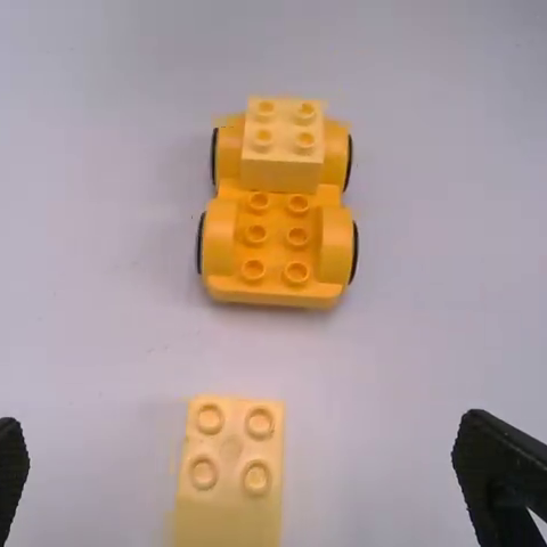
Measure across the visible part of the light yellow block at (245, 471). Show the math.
Physical size ≈ 3.1 cm
Opposite edges: (179, 470), (282, 473)
Size in the image = √((282 − 179)² + (473 − 470)²) = 103 px
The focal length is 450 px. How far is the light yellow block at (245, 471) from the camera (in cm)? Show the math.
Distance = focal length × physical size / size in the image = 450 × 3.1 / 103 = 13.5 cm
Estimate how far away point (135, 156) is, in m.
0.225
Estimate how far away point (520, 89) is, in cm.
25.0
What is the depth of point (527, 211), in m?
0.207
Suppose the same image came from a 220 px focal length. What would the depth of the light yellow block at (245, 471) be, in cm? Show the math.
Distance = focal length × physical size / size in the image = 220 × 3.1 / 103 = 6.6 cm
